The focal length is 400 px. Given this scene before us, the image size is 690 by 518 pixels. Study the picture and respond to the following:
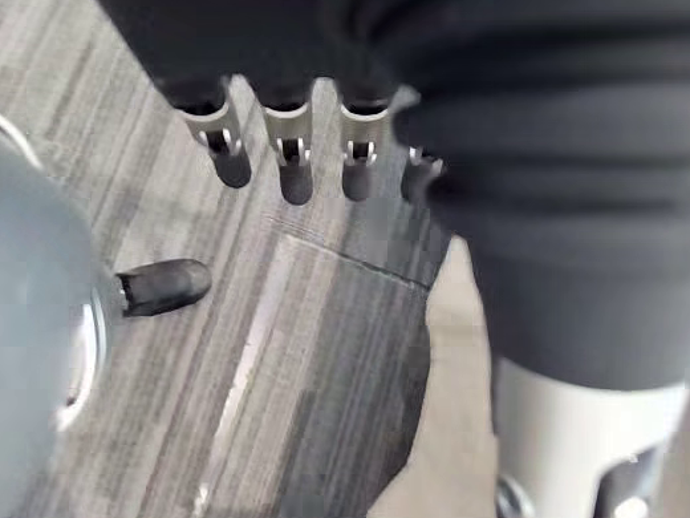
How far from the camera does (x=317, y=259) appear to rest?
62.3 cm

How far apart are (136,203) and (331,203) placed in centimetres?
28.1

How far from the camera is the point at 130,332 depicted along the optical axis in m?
0.522

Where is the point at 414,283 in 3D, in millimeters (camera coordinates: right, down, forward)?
(118, 43, 683)

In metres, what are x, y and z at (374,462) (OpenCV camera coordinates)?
(0.045, 0.315, 0.625)

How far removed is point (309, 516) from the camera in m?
0.581

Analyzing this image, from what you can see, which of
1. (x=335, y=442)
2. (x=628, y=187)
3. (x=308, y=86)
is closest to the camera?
(x=628, y=187)

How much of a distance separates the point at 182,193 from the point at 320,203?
204mm

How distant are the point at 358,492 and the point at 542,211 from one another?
26.26 inches

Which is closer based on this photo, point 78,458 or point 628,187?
point 628,187

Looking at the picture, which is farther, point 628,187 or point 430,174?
point 430,174

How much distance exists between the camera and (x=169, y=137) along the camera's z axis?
0.559 meters

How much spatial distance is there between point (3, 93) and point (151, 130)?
6.90 inches

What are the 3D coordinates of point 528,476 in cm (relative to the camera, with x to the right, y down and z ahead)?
(2.8, 3.4, 6.3)

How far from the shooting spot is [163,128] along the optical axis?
558mm

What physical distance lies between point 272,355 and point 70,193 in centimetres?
34.5

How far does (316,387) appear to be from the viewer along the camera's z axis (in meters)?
0.603

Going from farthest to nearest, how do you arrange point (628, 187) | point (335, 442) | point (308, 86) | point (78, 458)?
1. point (335, 442)
2. point (78, 458)
3. point (308, 86)
4. point (628, 187)

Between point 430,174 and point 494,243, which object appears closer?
point 494,243

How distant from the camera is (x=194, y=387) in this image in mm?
543

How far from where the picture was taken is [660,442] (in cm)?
5.6

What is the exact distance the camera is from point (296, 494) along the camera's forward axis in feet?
1.892

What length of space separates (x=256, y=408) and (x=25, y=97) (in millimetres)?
511
